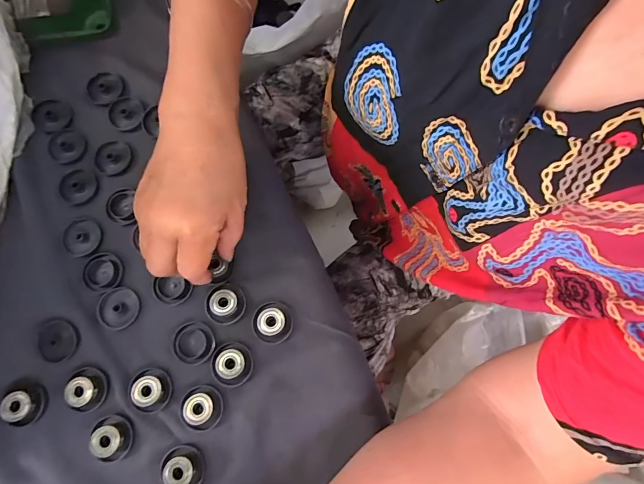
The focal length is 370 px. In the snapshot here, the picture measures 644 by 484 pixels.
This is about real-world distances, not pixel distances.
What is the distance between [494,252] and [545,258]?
3.4cm

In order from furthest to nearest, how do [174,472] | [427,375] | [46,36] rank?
[427,375] → [46,36] → [174,472]

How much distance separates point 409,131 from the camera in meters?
0.269

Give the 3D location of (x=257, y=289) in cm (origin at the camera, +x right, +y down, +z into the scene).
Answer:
(-5.4, 4.0, 31.7)

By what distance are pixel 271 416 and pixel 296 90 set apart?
0.354 meters

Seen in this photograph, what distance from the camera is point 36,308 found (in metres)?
0.310

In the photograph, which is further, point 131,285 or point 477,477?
point 131,285

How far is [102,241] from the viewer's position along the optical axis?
1.076ft

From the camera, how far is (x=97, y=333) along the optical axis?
310 millimetres

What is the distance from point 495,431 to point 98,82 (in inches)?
17.59

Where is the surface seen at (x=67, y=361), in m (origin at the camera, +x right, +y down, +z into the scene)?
(-0.208, 0.097, 0.305)

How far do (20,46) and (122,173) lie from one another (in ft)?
0.475

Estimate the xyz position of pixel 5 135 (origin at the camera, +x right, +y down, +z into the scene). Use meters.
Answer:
(-0.285, -0.095, 0.335)

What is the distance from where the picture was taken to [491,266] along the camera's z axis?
287 mm

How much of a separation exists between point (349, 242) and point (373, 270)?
0.390m

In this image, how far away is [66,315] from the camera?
0.310 meters

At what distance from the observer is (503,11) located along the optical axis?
0.575 feet

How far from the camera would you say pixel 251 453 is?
0.287m

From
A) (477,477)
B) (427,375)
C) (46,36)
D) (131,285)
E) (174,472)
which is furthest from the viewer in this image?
(427,375)

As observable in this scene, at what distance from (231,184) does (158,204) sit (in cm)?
4.9

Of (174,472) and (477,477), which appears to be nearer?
(477,477)

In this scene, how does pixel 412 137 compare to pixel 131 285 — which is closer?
pixel 412 137

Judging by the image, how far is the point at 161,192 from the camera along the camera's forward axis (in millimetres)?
246
